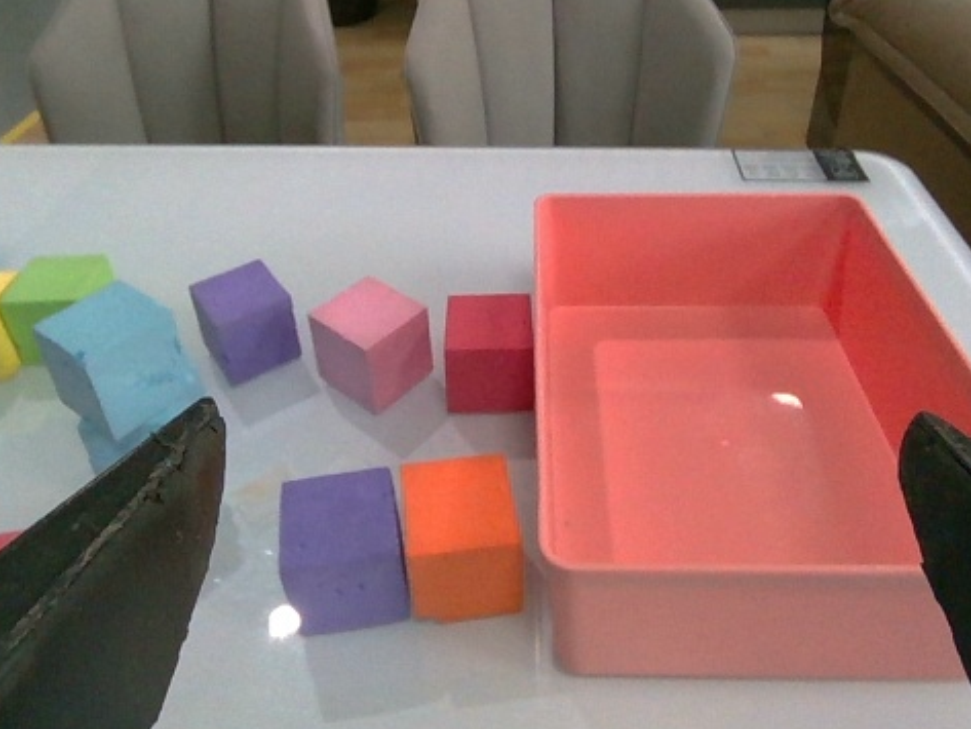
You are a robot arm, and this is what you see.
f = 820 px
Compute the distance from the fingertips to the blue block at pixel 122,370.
43.9 cm
